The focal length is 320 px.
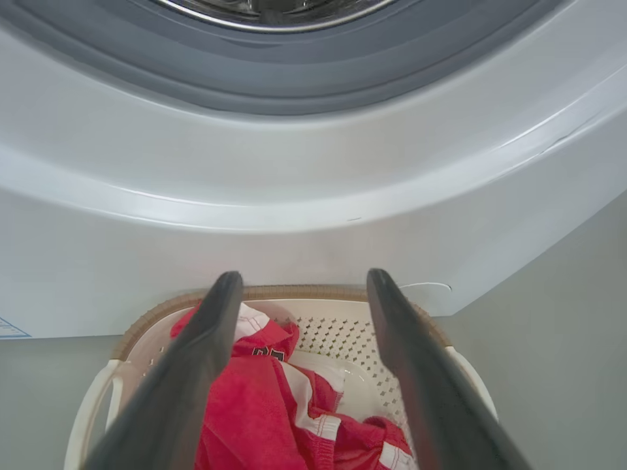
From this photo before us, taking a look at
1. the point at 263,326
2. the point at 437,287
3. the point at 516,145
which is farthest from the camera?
the point at 437,287

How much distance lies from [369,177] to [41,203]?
20.4 centimetres

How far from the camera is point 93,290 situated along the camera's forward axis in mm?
261

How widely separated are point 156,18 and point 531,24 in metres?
0.187

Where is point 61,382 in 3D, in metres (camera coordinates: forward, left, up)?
(0.336, 0.287, -0.169)

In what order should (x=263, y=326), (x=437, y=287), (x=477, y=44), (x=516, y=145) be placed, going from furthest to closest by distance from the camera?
(x=437, y=287)
(x=263, y=326)
(x=516, y=145)
(x=477, y=44)

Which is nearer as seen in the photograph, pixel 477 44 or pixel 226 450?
pixel 477 44

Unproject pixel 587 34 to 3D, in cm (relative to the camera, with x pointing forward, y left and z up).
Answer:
(16.5, -14.5, 10.6)

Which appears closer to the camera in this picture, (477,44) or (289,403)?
(477,44)

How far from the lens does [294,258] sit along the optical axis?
10.46 inches

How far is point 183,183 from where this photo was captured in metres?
0.203

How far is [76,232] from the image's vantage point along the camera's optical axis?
199mm

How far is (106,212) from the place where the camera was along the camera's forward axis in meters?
0.191

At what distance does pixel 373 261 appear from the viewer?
291 millimetres

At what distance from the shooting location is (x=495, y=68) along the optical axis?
176 millimetres

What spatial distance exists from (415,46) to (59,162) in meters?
0.203

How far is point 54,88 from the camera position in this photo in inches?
5.73

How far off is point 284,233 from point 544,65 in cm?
18.6

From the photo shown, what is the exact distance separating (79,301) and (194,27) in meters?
0.250

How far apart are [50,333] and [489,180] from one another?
445mm

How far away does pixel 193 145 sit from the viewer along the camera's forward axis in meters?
0.185

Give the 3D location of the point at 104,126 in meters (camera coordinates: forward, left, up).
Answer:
(0.165, 0.111, 0.058)
